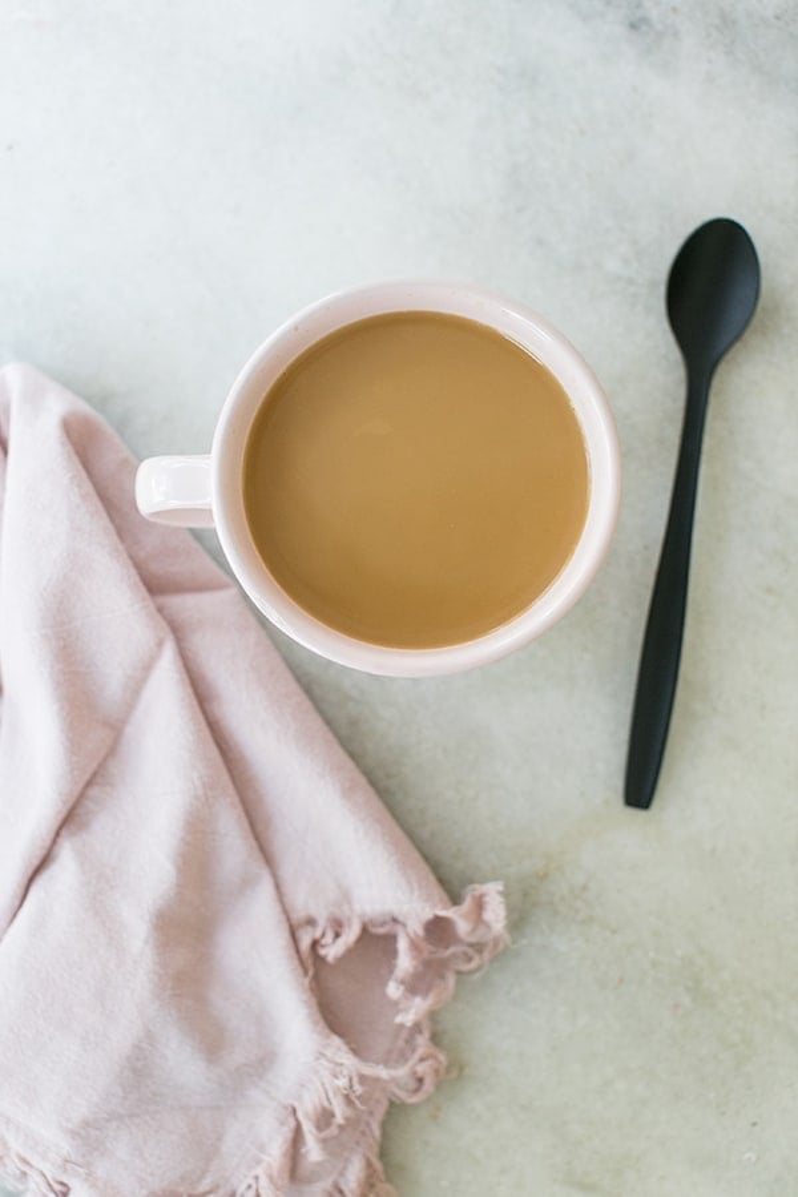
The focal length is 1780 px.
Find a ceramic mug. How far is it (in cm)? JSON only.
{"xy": [248, 393], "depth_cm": 41.1}
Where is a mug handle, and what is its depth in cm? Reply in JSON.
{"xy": [176, 491], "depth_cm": 41.0}
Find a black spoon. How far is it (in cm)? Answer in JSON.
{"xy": [700, 342], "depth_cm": 48.1}
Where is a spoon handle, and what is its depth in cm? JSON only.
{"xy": [668, 613], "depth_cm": 47.0}
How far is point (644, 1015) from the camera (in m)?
0.49
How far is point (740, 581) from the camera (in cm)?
48.7
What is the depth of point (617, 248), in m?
0.49
